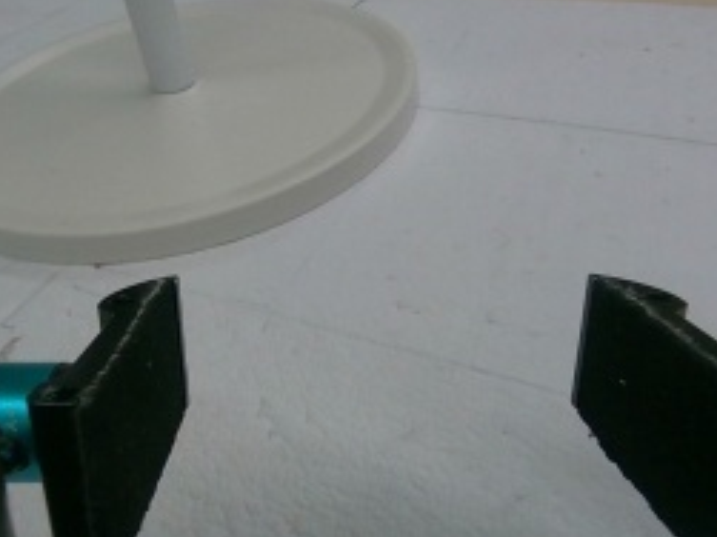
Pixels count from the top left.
**Which would the camera see as farther away: the tabletop near column 569, row 167 or the spot at pixel column 432, row 418?
[A] the tabletop near column 569, row 167
[B] the spot at pixel column 432, row 418**
[A] the tabletop near column 569, row 167

**Depth comparison between the spot at pixel column 661, row 55 and the spot at pixel column 307, row 235: which is farther?
[A] the spot at pixel column 307, row 235
[B] the spot at pixel column 661, row 55**
[B] the spot at pixel column 661, row 55

**Which is at a greater distance from the camera, the spot at pixel column 555, row 475 or the spot at pixel column 344, row 155?
[A] the spot at pixel column 555, row 475
[B] the spot at pixel column 344, row 155**
[B] the spot at pixel column 344, row 155

**I'm wondering how far the tabletop near column 569, row 167 is from the spot at pixel column 661, row 55.
[A] 28.1 cm
[B] 9.7 cm
[C] 16.5 cm**
[B] 9.7 cm

**Check: the spot at pixel column 144, row 341 nearer than 15 cm to camera?
[A] No
[B] Yes**
[B] Yes

**Could you estimate how far the spot at pixel column 698, row 398 is from the camera?
[A] 32.6 cm
[B] 15.8 cm
[C] 67.3 cm
[D] 7.7 cm**
[D] 7.7 cm

**Any idea how far the spot at pixel column 144, row 341 is from the spot at pixel column 432, row 418?
[A] 4.2 cm
[B] 2.2 cm
[C] 8.2 cm**
[C] 8.2 cm

